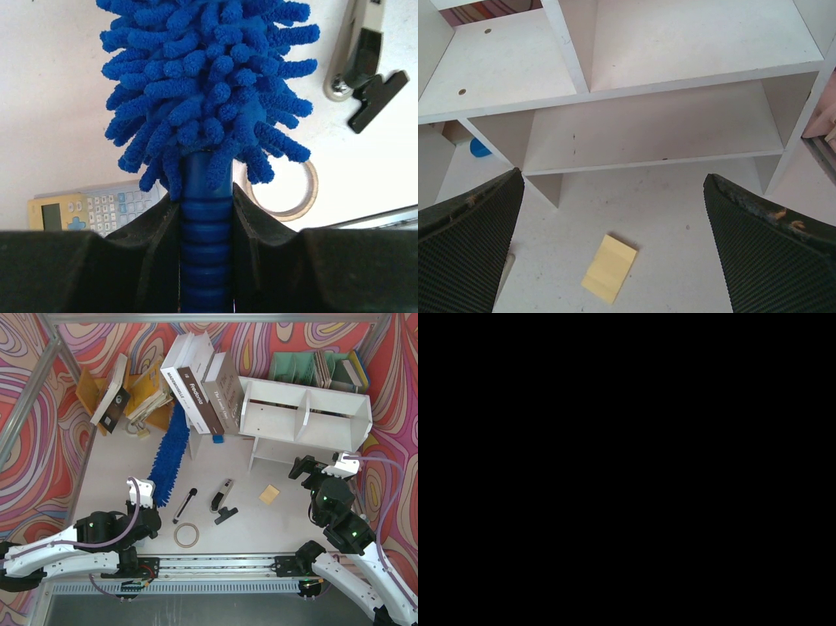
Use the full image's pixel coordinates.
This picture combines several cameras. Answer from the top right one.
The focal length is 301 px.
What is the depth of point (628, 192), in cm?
47.2
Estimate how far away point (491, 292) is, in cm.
11.3
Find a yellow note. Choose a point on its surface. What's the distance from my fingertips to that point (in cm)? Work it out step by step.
Where the fingertips would meet: at (613, 178), depth ≈ 14.9 cm
Yellow note: at (609, 267), depth ≈ 40.9 cm
Ahead = object depth - fingertip depth = 40.9 - 14.9 = 26.0 cm
Right of the fingertips ≈ -0.8 cm
Down from the fingertips ≈ 15.3 cm
Distance = √(ahead² + right² + down²) = √(26.0² + (-0.8)² + 15.3²) = 30.2 cm
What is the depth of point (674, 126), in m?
0.370
